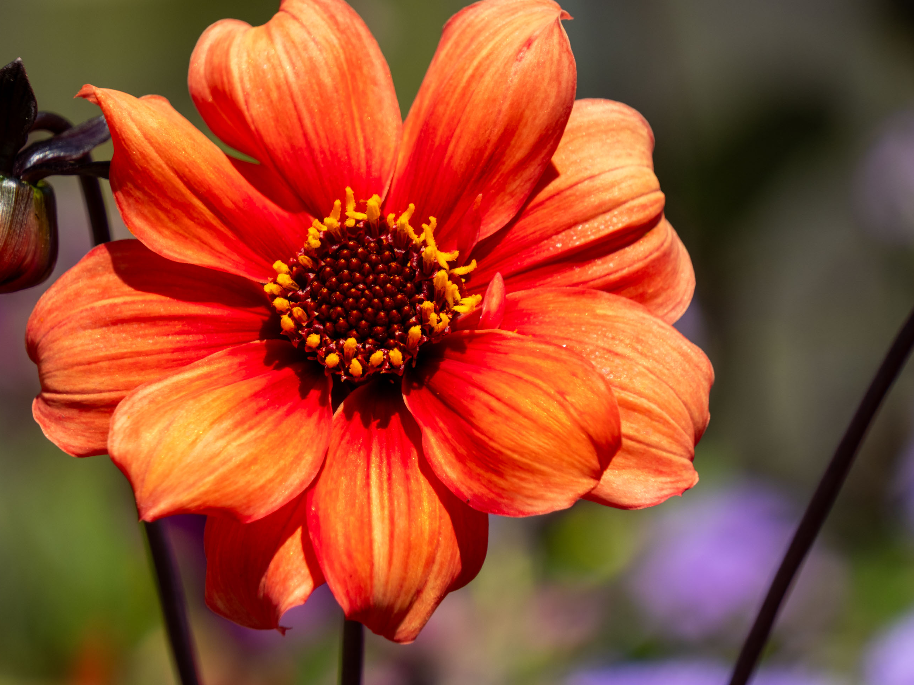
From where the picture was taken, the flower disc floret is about 7.2 in away.
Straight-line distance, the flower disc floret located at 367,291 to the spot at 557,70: 1.6 in.
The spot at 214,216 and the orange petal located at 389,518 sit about 1.8 in from each other.
